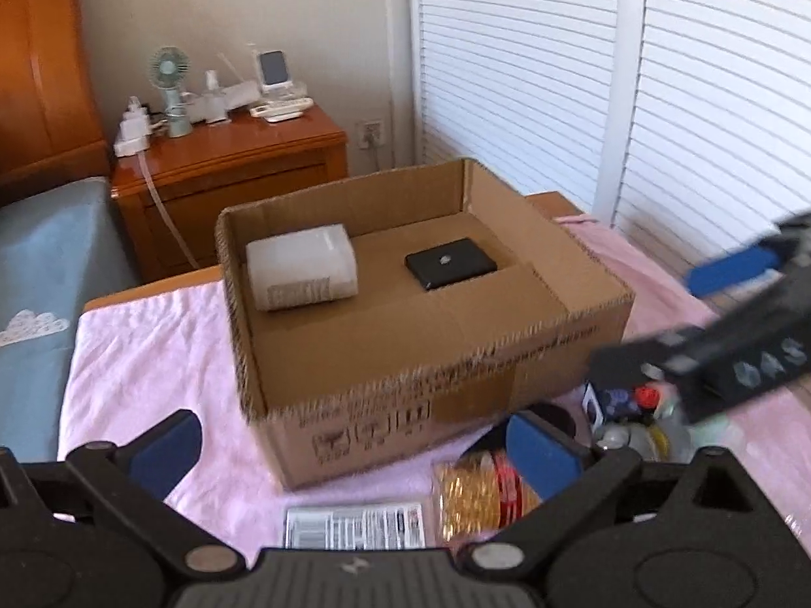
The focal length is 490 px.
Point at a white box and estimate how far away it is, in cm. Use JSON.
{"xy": [303, 268], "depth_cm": 37.2}
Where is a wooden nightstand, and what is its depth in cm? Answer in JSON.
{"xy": [230, 168], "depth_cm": 87.9}
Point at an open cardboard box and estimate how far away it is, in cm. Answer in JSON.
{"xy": [491, 358], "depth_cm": 25.9}
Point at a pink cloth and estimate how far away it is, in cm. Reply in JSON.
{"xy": [138, 358], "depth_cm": 37.9}
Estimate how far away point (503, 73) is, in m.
0.89
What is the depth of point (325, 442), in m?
0.26
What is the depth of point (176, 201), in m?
0.88
